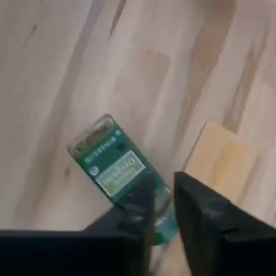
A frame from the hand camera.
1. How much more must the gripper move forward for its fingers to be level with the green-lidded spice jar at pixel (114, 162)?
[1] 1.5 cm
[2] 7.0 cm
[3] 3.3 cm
[2]
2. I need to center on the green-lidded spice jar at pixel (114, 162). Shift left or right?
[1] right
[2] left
[2]
